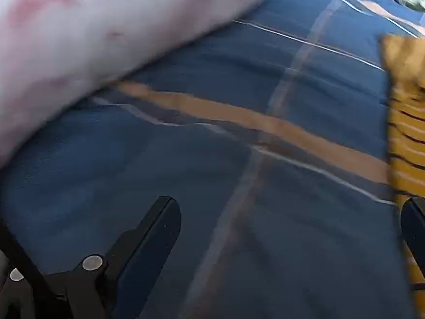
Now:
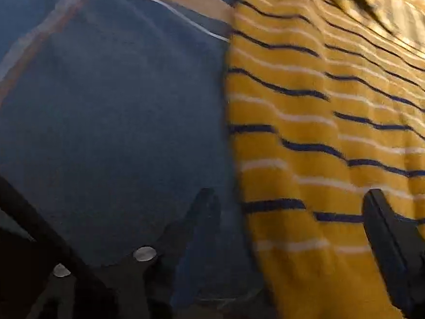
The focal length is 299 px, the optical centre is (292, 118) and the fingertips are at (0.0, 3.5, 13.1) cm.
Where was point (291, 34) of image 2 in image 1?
out of view
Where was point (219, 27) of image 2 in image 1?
[384, 191]
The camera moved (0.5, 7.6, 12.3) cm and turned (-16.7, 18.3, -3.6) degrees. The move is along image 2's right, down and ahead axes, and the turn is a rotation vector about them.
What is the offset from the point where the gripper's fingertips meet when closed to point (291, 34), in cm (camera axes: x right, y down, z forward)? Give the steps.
Same point in image 1: out of view, so can't triangulate
Depth by eye ≈ 25.7 cm
Right of the camera ≈ -0.1 cm
Down from the camera ≈ -7.4 cm
From the fingertips = (right, down, depth) − fingertips = (-0.1, -7.4, 25.7) − (0.0, 3.5, 13.1) = (-0.1, -10.9, 12.6) cm
Between the fingers? no
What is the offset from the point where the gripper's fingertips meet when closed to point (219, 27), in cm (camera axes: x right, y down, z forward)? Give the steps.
Same point in image 1: (384, 191)
Lens distortion: too large to triangulate
Depth by eye ≈ 25.1 cm
Right of the camera ≈ -6.5 cm
Down from the camera ≈ -8.0 cm
From the fingertips = (right, down, depth) − fingertips = (-6.5, -8.0, 25.1) − (0.0, 3.5, 13.1) = (-6.5, -11.5, 12.0) cm
Between the fingers? no
